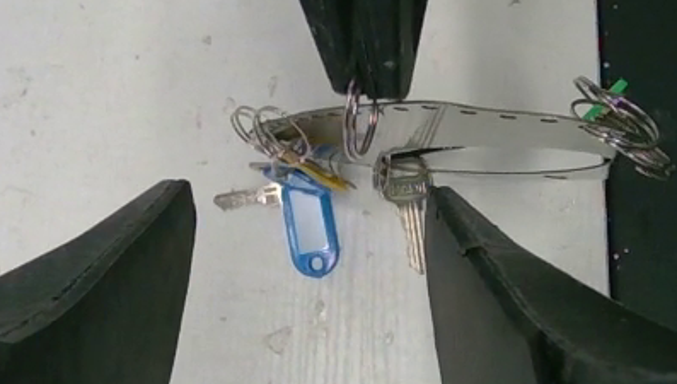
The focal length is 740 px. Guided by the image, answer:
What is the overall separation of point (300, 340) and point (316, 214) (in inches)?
2.29

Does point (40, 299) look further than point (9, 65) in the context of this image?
No

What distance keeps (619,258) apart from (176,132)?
21.8cm

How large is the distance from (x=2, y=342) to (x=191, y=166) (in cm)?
30.2

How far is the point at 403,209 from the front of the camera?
13.46 inches

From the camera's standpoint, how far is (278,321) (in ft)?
1.150

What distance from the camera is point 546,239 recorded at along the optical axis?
1.094 feet

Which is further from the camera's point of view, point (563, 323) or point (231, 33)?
point (231, 33)

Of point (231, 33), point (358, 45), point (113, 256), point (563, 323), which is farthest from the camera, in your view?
point (231, 33)

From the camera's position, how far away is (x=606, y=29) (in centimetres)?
34.1

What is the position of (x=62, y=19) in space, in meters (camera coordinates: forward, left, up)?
(0.396, 0.152, 0.095)

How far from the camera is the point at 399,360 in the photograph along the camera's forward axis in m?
0.338

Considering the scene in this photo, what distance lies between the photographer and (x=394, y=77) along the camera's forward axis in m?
0.176

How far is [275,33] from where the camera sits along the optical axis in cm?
37.2

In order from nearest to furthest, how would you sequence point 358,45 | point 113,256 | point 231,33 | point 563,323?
point 563,323, point 113,256, point 358,45, point 231,33

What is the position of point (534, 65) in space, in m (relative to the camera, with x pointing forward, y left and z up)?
(0.345, -0.092, 0.060)

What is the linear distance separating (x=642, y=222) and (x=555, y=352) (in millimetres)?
279

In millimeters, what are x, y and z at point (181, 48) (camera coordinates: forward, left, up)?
(380, 82, 75)

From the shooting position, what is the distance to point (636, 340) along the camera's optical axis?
7.5cm

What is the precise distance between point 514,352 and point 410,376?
268mm

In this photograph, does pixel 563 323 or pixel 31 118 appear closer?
pixel 563 323

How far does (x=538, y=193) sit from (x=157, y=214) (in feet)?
0.806

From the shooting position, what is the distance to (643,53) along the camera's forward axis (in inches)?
13.22
